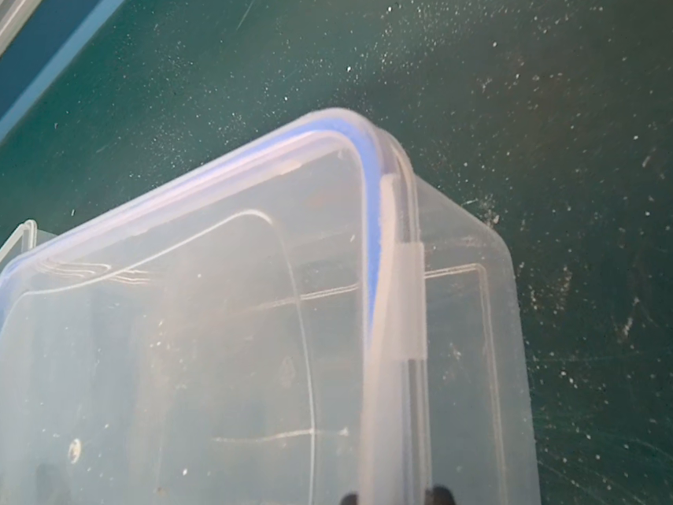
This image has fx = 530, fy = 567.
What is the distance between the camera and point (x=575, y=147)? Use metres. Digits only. 0.169
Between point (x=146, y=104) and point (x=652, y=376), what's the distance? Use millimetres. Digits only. 357
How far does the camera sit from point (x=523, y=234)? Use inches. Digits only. 6.9
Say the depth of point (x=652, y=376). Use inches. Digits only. 5.6
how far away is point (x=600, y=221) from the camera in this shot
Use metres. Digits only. 0.159
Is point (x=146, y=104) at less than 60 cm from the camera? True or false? true
